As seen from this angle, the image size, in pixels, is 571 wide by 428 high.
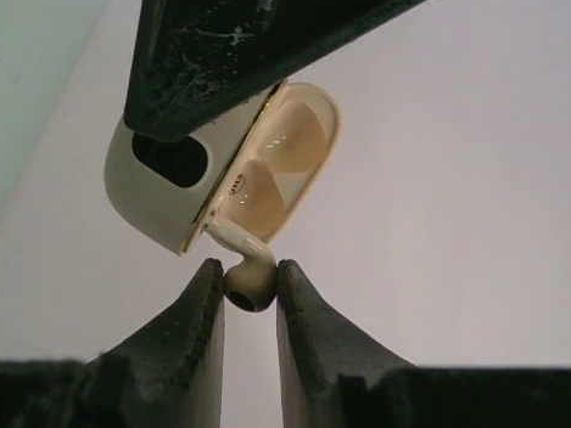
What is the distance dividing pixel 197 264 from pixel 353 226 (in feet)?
0.78

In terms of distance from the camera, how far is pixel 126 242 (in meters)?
0.73

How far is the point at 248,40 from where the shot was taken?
3.91 inches

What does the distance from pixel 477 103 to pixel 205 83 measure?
2.617 ft

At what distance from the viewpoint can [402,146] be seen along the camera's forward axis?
0.81 metres

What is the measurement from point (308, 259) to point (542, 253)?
0.37 m

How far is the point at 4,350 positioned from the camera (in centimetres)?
69.3

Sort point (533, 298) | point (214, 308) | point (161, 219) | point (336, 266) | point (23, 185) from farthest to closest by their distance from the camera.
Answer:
point (533, 298) → point (336, 266) → point (23, 185) → point (161, 219) → point (214, 308)

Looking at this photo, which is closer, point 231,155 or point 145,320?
point 231,155

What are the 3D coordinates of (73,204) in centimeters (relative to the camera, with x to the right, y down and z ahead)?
(-29.6, -1.3, 71.3)

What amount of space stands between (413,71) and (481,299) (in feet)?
1.20

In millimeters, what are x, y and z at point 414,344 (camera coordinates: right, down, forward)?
(193, 197, 808)

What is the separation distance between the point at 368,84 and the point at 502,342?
1.463ft

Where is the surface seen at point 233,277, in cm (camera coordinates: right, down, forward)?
(-1.4, 1.6, 13.3)

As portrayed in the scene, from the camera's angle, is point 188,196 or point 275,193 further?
point 275,193

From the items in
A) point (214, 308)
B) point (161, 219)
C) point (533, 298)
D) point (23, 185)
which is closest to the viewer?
point (214, 308)

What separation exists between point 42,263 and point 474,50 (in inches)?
28.20

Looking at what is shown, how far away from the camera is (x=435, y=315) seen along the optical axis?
81.3 centimetres

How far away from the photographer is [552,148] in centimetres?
84.4

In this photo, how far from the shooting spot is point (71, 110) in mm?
714

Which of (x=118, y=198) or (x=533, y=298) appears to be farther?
(x=533, y=298)

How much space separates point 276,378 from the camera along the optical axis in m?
0.77

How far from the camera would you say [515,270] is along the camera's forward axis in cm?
83.3
